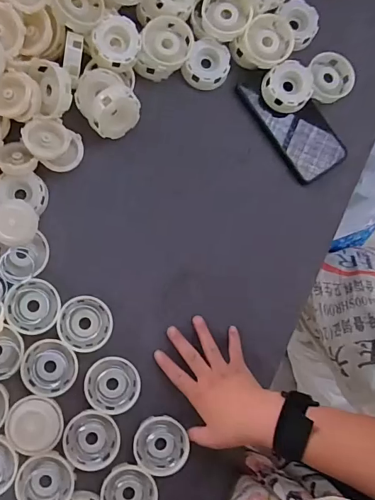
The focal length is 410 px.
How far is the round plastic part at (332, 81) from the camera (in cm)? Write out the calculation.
Edges: (331, 51), (331, 103)
Actual span ≈ 6.7 cm
Span in pixels = 103 − 51 = 52 px
Distance = focal length × actual span ÷ span in pixels = 410 × 6.7 ÷ 52 = 52.8 cm
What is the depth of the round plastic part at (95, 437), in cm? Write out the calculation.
Edges: (91, 409), (91, 472)
Actual span ≈ 7.0 cm
Span in pixels = 472 − 409 = 63 px
Distance = focal length × actual span ÷ span in pixels = 410 × 7.0 ÷ 63 = 45.6 cm
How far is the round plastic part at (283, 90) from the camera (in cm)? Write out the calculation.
Edges: (287, 59), (287, 114)
Actual span ≈ 6.8 cm
Span in pixels = 114 − 59 = 55 px
Distance = focal length × actual span ÷ span in pixels = 410 × 6.8 ÷ 55 = 50.7 cm
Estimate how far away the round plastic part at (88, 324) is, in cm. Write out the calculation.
Edges: (84, 295), (84, 353)
Actual span ≈ 6.6 cm
Span in pixels = 353 − 295 = 58 px
Distance = focal length × actual span ÷ span in pixels = 410 × 6.6 ÷ 58 = 46.7 cm
